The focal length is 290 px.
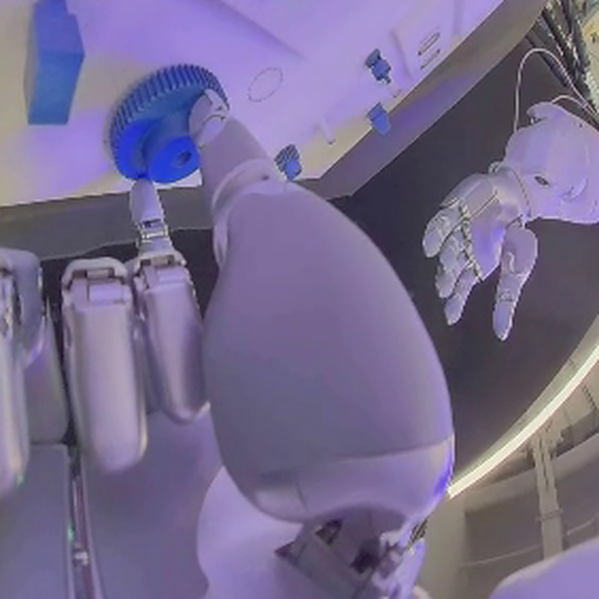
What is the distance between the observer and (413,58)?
0.695ft

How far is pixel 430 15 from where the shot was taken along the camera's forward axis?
167mm

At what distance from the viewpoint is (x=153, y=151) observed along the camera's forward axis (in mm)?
101

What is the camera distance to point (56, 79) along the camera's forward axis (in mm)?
43

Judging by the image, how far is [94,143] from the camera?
0.098 metres

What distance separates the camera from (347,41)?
0.151 metres

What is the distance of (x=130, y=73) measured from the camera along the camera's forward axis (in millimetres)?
81

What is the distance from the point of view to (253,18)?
8.6 centimetres

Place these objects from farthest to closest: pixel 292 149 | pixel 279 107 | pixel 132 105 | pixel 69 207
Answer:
pixel 292 149 > pixel 279 107 > pixel 69 207 > pixel 132 105

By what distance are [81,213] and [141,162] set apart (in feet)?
0.236

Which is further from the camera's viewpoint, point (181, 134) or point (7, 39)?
point (181, 134)

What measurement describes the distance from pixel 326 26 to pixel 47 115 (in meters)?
0.126

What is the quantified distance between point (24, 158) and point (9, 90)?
0.035m

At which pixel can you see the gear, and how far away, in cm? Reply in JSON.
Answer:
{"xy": [162, 126], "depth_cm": 9.9}

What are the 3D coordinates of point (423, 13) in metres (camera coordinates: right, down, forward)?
(0.104, -0.159, 0.162)

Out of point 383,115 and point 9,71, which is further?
point 383,115

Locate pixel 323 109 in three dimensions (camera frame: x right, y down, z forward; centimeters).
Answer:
(2.5, -12.4, 21.7)

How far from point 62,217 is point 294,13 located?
16.3 centimetres
